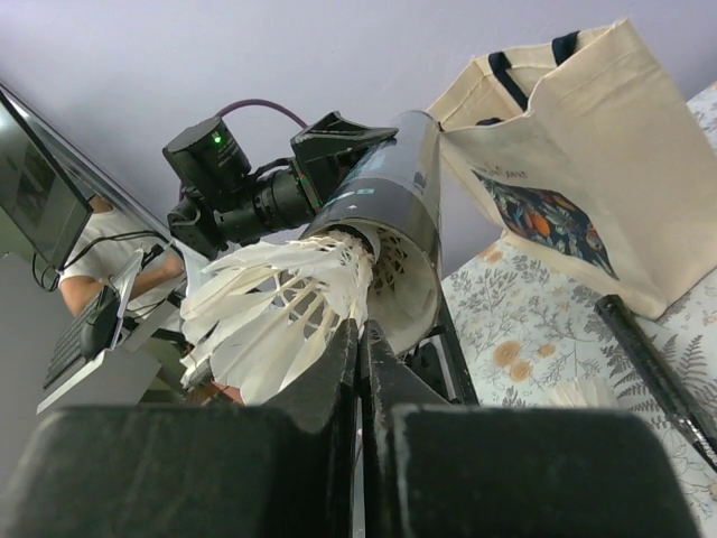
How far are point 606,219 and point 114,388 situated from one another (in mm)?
2707

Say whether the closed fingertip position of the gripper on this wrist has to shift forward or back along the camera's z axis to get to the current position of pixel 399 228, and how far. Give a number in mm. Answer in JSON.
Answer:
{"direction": "forward", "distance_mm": 29}

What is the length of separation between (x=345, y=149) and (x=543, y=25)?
522 millimetres

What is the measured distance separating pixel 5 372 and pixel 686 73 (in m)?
2.556

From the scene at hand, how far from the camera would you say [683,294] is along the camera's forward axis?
43.4 cm

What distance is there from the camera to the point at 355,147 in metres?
0.339

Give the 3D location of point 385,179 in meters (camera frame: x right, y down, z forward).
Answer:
(0.012, -0.048, 0.224)

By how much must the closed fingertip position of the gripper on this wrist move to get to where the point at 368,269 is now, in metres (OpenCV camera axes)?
(0.004, -0.021, 0.030)

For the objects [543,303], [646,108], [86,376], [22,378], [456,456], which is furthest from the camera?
[22,378]

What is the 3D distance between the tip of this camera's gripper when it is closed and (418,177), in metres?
0.130

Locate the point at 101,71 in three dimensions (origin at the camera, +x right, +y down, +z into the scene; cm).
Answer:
(-42.3, -32.8, 70.1)

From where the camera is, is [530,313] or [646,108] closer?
[646,108]

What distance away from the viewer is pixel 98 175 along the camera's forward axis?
751 millimetres

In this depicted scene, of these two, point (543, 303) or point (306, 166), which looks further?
point (543, 303)

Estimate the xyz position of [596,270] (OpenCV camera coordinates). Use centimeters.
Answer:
(28.0, -0.4, 52.2)

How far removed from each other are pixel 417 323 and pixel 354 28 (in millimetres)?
623

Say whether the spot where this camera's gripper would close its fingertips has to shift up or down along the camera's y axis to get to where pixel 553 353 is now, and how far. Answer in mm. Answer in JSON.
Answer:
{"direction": "down", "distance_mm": 72}

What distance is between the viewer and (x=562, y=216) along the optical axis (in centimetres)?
50.6

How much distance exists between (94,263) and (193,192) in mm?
1013

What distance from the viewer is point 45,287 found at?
88.1 cm

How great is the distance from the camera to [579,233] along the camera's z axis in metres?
0.504

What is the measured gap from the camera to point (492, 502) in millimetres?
30

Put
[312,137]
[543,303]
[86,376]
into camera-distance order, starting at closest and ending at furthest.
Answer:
[312,137]
[543,303]
[86,376]

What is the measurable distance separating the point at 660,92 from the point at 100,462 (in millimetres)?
469

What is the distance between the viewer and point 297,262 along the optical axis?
0.533ft

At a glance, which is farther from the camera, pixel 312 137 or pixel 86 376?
pixel 86 376

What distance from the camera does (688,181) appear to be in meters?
0.414
